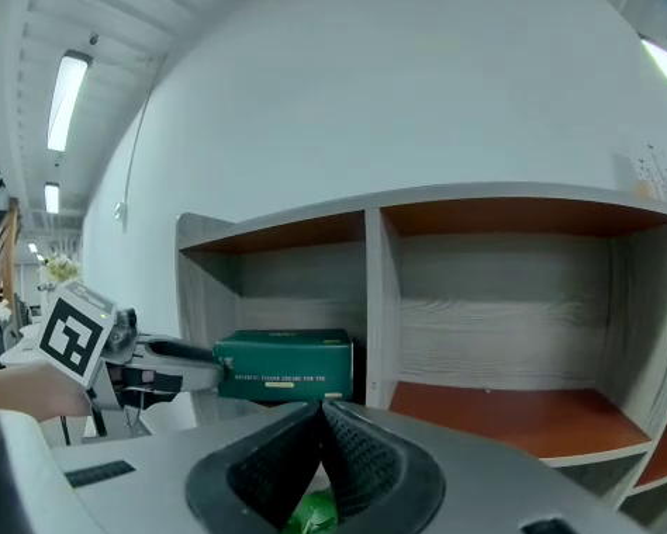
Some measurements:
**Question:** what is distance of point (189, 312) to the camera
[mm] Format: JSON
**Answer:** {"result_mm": 310}

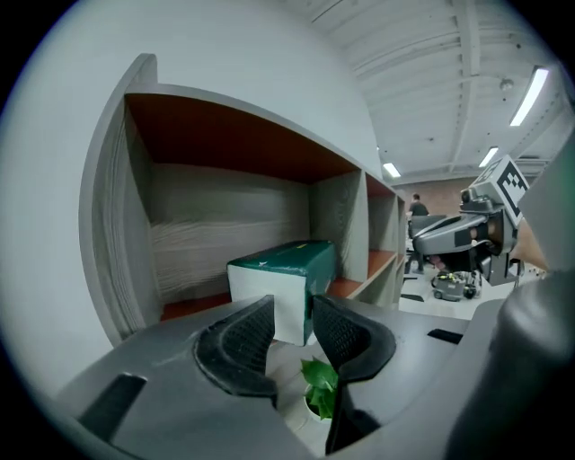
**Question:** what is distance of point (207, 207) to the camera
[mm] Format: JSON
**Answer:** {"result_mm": 188}

